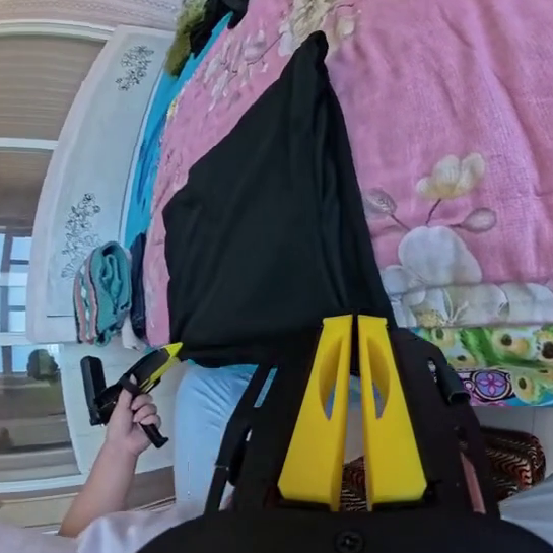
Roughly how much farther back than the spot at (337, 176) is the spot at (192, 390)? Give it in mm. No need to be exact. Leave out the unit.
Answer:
276
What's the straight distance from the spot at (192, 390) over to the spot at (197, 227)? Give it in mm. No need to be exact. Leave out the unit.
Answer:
272
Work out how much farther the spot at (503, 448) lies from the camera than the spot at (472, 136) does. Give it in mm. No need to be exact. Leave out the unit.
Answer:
234
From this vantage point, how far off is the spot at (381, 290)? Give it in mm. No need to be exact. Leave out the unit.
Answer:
166
